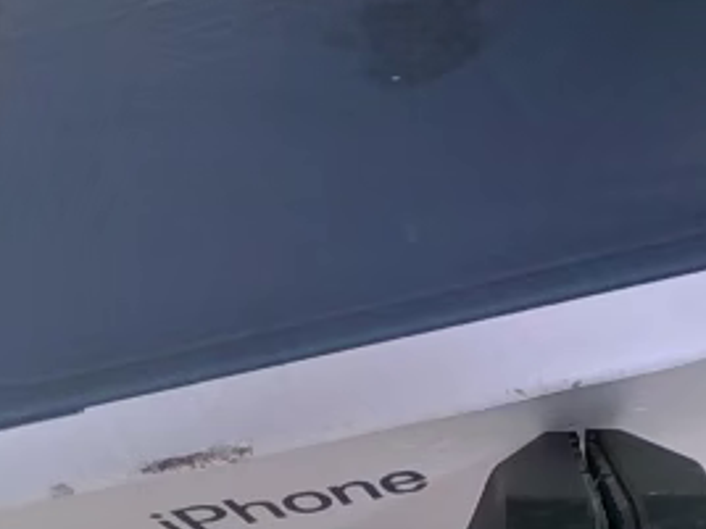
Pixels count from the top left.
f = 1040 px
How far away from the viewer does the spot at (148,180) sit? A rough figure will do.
11 cm

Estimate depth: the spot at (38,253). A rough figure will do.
11 cm

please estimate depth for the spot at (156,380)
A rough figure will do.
10 cm

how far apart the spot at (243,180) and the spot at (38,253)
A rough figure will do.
2 cm

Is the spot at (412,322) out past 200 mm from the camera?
no

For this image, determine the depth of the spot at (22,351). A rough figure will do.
11 cm

